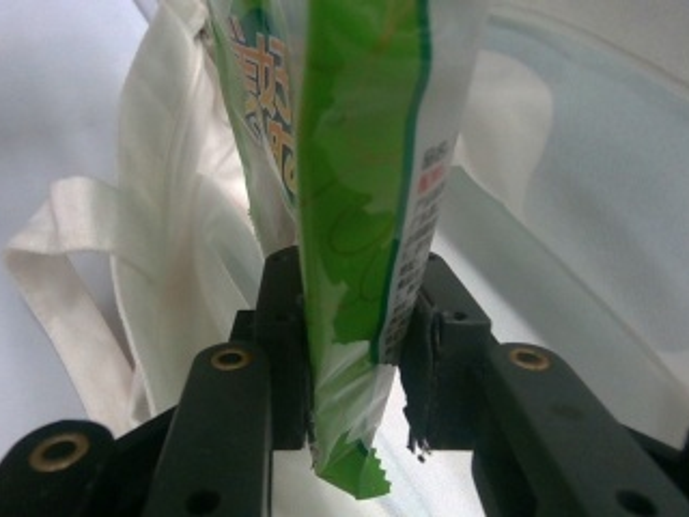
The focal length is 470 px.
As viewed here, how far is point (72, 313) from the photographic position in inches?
7.92

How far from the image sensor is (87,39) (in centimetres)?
33.1

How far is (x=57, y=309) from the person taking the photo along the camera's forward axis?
19.8 cm

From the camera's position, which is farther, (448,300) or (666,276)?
(666,276)

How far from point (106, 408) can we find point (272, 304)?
150 mm

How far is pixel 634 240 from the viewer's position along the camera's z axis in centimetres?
19.4

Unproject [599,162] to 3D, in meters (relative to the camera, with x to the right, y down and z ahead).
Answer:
(0.100, -0.038, 0.192)

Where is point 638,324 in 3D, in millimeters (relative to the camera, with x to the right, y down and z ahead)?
(119, 27, 198)

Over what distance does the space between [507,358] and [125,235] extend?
0.12 meters

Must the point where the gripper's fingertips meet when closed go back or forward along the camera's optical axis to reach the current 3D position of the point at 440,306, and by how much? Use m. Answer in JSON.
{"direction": "back", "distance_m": 0.032}

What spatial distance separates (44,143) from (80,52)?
8.9 centimetres

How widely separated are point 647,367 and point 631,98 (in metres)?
0.11

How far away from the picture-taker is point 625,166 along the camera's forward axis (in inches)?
7.33

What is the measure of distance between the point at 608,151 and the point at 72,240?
0.639 feet

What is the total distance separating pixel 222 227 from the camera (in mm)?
189

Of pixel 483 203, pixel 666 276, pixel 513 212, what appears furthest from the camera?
pixel 483 203

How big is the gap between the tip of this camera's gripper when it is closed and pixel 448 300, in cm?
3.5

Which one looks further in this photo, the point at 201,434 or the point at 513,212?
the point at 513,212

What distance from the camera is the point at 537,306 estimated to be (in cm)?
22.6

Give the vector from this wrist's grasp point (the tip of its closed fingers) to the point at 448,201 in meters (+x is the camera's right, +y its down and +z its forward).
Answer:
(0.055, -0.037, 0.144)

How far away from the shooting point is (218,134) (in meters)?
0.23

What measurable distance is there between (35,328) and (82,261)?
3.9 centimetres

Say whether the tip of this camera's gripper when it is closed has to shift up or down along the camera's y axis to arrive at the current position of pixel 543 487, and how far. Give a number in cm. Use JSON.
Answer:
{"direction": "down", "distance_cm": 1.9}

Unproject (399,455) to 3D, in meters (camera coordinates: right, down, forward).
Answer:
(0.022, 0.079, 0.189)

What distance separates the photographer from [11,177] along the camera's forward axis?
0.865ft

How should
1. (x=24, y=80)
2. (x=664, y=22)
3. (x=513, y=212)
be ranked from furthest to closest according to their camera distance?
(x=24, y=80), (x=513, y=212), (x=664, y=22)

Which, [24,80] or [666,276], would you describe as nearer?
[666,276]
